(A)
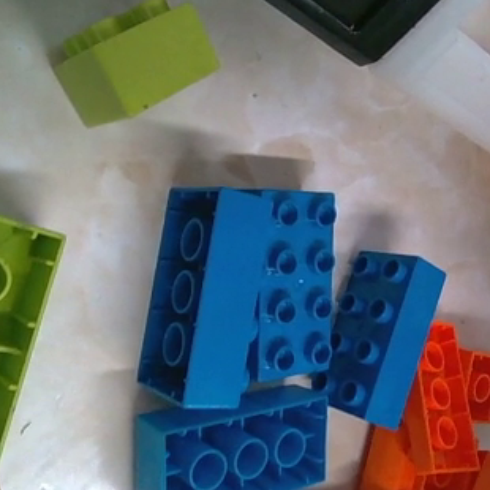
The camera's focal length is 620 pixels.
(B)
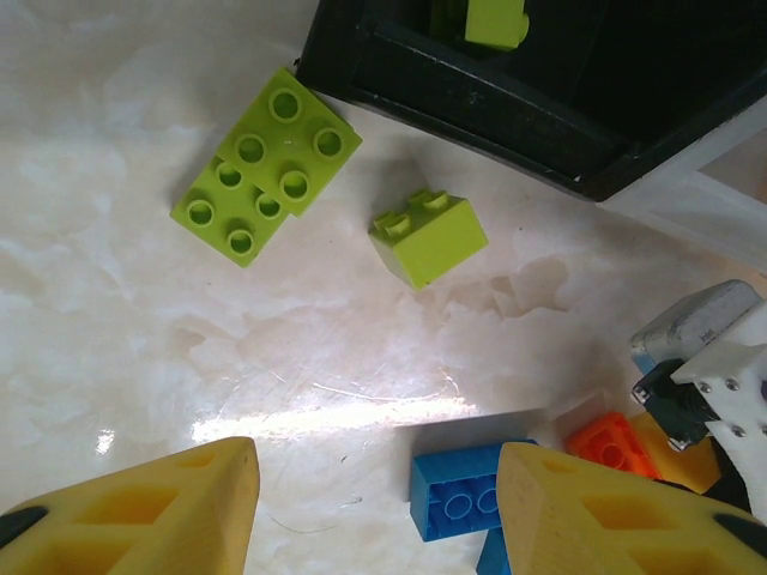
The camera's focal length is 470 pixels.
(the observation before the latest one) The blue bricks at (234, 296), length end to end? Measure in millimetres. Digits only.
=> 62
